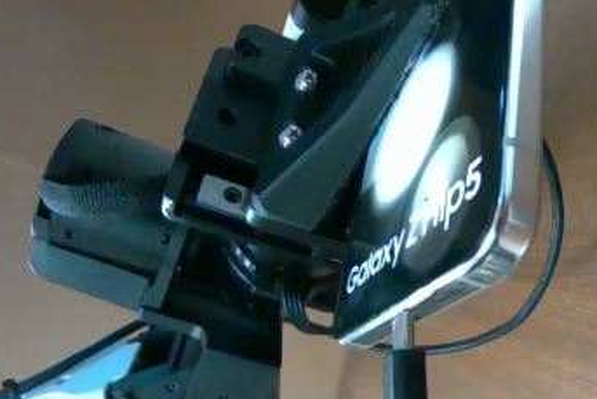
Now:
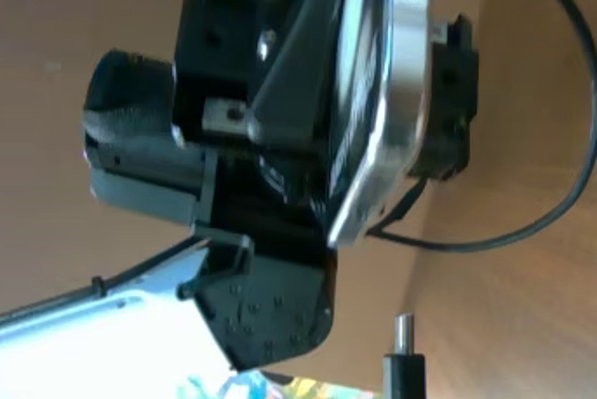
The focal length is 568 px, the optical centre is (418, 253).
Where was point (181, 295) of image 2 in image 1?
[110, 395]
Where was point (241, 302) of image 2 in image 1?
out of view
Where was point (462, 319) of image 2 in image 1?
out of view
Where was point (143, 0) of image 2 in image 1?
[66, 85]
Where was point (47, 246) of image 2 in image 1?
out of view
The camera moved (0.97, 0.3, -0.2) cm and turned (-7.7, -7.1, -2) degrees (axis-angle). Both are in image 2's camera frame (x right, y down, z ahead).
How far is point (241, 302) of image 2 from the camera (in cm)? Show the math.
In image 1: out of view, so can't triangulate
Depth by eye ≈ 28.8 cm
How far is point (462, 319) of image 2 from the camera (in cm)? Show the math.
In image 1: out of view, so can't triangulate
Depth by eye ≈ 68.4 cm
